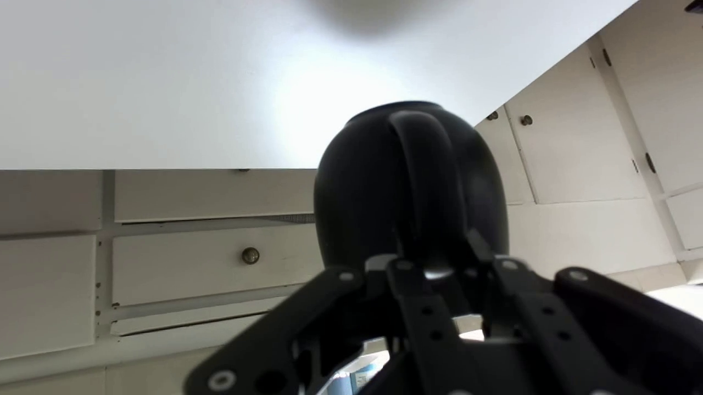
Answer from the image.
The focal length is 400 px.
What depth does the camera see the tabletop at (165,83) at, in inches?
Depth: 8.9in.
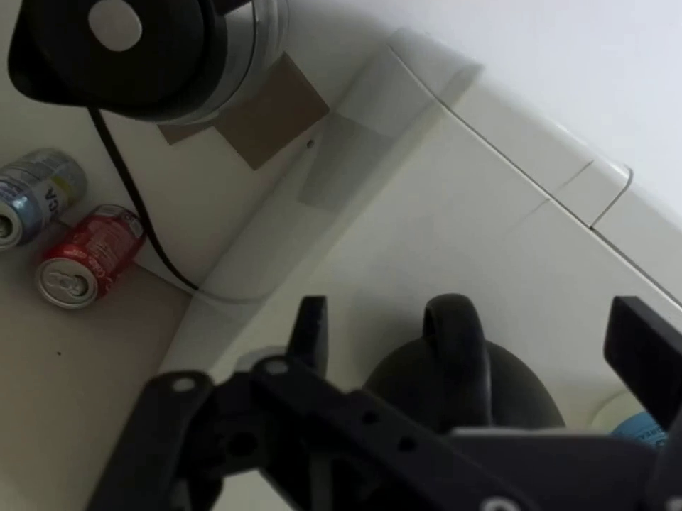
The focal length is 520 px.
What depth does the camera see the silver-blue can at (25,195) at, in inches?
Depth: 18.7in.
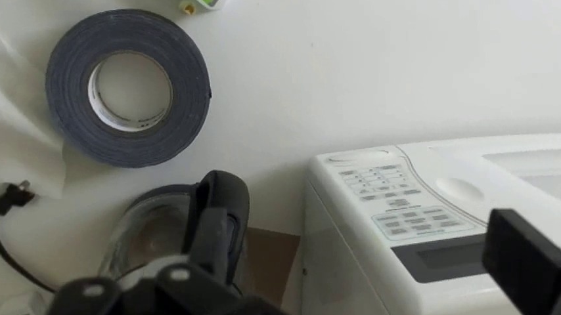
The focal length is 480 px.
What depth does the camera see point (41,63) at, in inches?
Depth: 18.8in.
